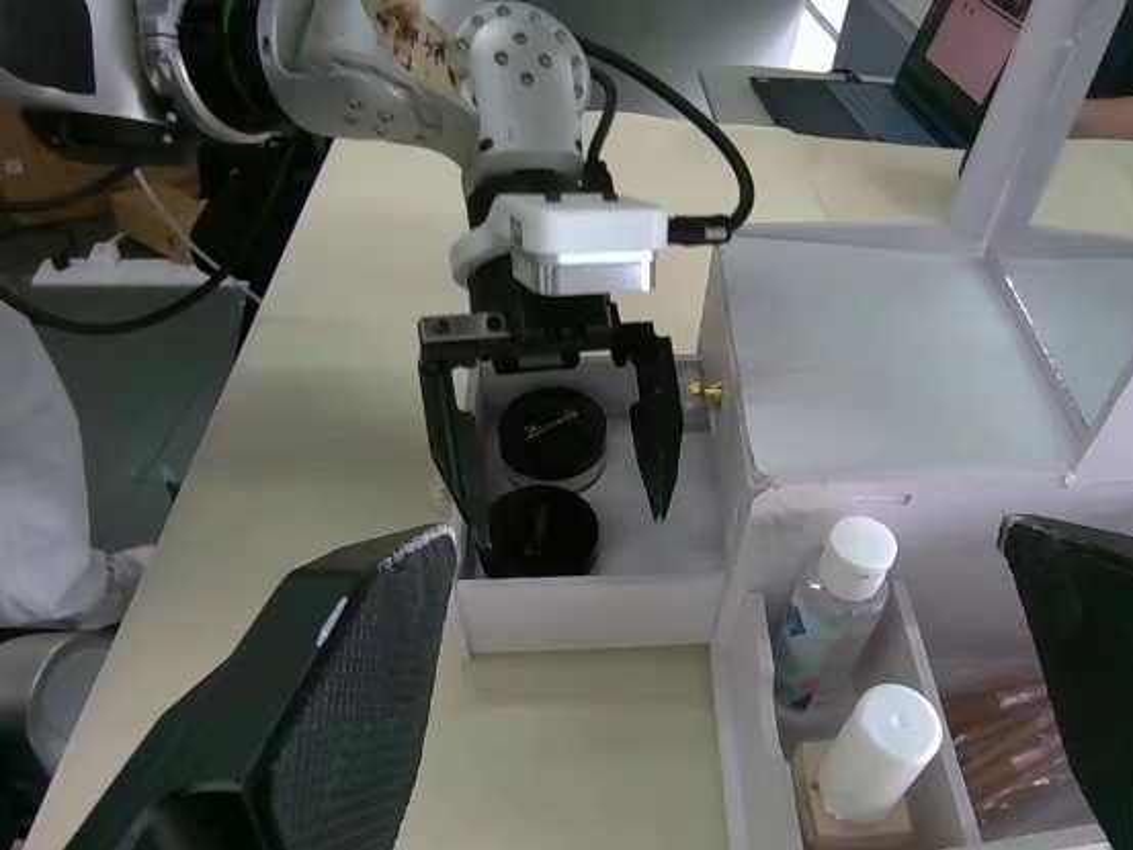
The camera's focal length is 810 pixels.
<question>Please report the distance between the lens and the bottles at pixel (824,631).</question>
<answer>0.284m</answer>
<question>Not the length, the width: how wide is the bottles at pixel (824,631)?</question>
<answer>0.031m</answer>
